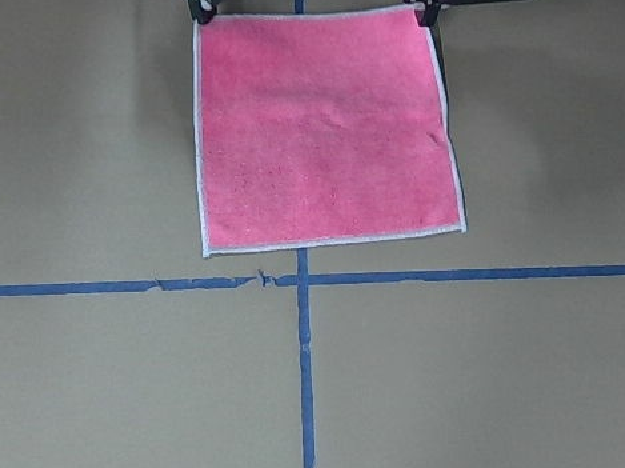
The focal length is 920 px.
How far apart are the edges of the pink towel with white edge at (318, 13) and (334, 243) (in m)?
0.25
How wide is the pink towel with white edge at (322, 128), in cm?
24.5
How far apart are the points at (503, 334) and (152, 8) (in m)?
0.48
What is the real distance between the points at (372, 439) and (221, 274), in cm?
19.8
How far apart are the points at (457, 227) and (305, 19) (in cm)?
27.1
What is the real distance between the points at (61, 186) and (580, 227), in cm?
48.7
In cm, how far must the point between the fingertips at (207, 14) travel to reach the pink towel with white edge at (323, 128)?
15.4
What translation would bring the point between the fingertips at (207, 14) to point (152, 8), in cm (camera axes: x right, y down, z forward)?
-6.8, -1.8, 7.2
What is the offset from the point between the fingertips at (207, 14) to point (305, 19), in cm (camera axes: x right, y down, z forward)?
8.8, -0.8, 7.9
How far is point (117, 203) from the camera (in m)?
0.85
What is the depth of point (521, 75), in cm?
93.0
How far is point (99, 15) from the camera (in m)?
0.94
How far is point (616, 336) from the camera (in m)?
0.82
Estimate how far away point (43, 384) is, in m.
0.79
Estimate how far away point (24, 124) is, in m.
0.88
